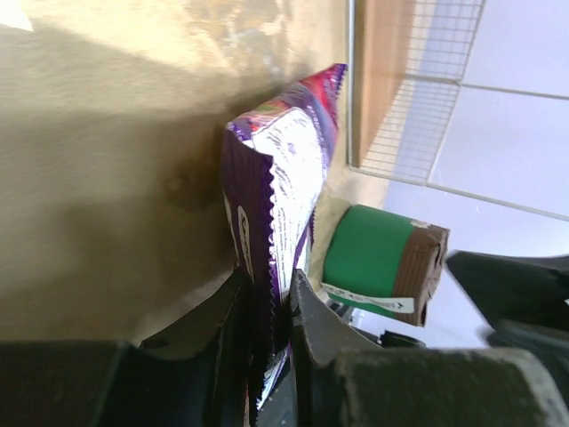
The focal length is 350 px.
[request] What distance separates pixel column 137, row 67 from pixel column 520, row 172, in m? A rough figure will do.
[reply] 0.70 m
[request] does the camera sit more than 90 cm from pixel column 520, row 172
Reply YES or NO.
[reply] NO
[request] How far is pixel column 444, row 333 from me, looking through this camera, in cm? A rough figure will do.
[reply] 73 cm
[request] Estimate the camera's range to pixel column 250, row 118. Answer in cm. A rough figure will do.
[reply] 12 cm
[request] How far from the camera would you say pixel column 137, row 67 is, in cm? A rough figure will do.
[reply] 11 cm
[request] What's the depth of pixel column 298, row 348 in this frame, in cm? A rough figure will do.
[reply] 7 cm
